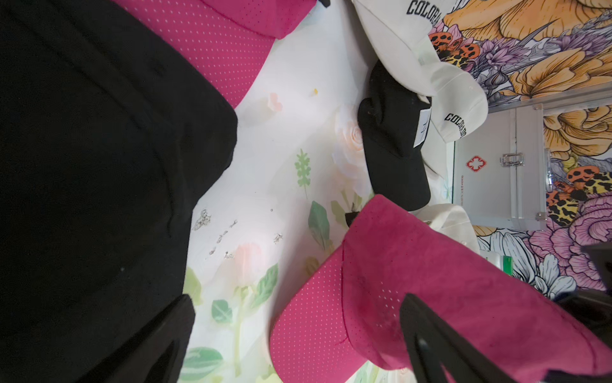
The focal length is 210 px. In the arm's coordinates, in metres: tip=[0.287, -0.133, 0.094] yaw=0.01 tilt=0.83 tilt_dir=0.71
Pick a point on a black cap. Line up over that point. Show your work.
Black cap: at (83, 166)
Spot straight below the gripper: (224, 257)
Offset right in the image ≈ -0.076 m
Offset up in the image ≈ 0.060 m
Image right, in the arm's axes = (cos(yaw), sin(yaw)) = (cos(0.01), sin(0.01)) = (1.000, 0.010)
Image up, in the arm's axes = (-sin(yaw), cos(yaw)) = (-0.010, 1.000)
Move = offset right × image right + offset up × image up = -0.076 × (1.000, 0.010) + 0.060 × (-0.010, 1.000) = (-0.077, 0.059) m
New position = tip + move = (0.287, -0.133) + (-0.077, 0.059) = (0.210, -0.074) m
Distance to move = √((-0.077)² + 0.059²) = 0.097 m
Lined up before the move (within 0.02 m)? 0.097 ≥ 0.02, so no
